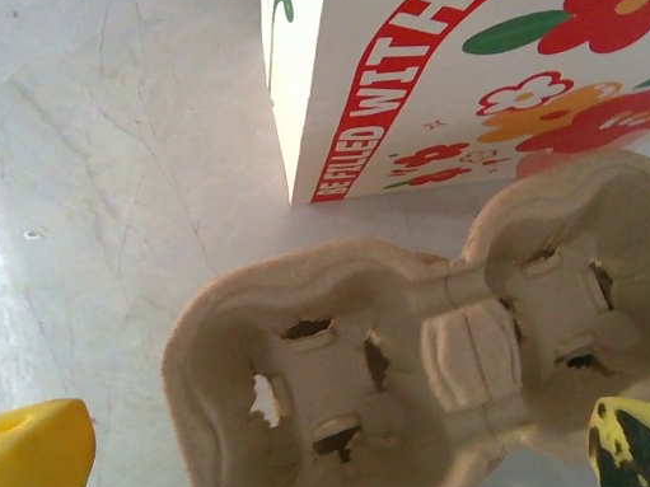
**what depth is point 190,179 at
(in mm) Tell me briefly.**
Approximately 303 millimetres.

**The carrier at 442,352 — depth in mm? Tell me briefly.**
Around 175 millimetres.

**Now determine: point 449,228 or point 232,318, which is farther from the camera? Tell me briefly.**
Point 449,228, I'd say.

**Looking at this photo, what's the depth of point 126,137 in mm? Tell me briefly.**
301 millimetres or so.

